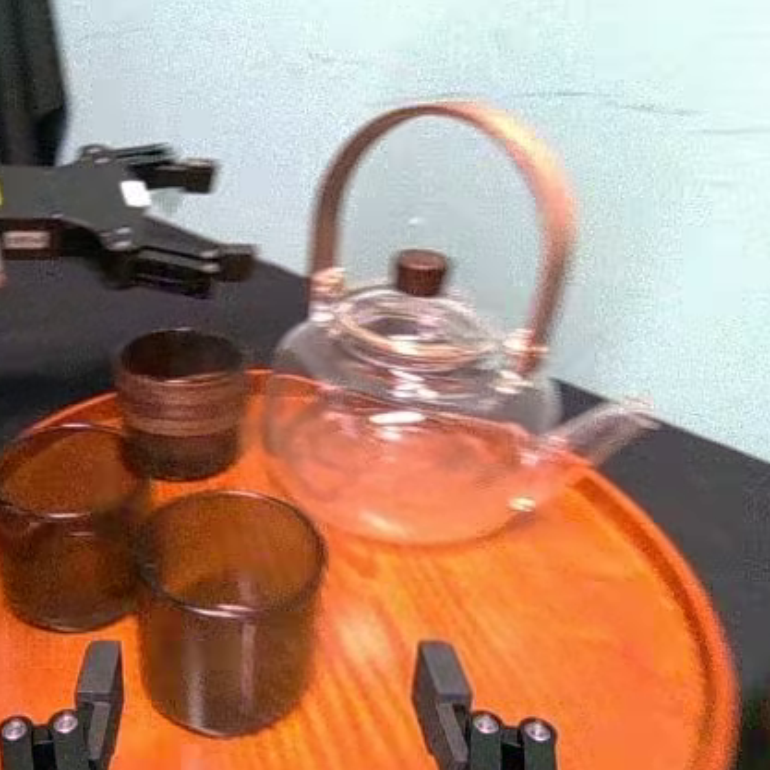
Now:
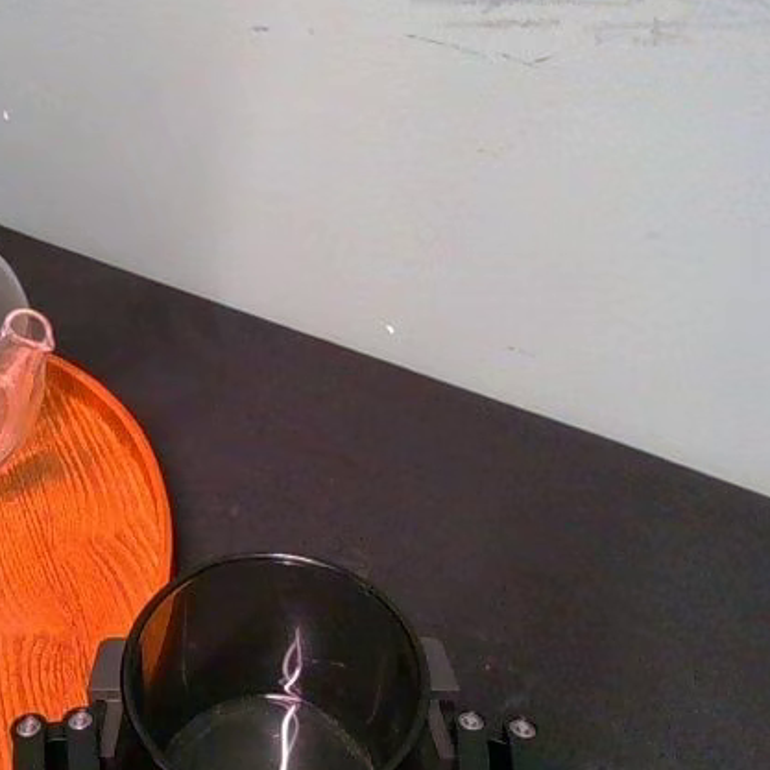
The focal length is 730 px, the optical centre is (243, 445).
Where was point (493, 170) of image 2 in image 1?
out of view
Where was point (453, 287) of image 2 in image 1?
out of view
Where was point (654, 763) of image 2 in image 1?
out of view
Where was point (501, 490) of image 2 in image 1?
out of view
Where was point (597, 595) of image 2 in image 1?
out of view
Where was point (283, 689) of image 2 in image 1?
out of view
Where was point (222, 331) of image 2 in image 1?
hidden
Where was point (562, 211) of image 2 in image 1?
out of view
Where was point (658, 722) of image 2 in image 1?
out of view
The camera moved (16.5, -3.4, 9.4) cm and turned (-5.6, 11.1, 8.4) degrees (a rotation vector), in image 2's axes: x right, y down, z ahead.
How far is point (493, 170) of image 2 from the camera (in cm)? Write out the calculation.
Match in image 1: out of view, so can't triangulate
Depth ≈ 31.1 cm
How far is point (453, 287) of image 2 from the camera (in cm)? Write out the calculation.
Match in image 1: out of view, so can't triangulate
Depth ≈ 34.8 cm
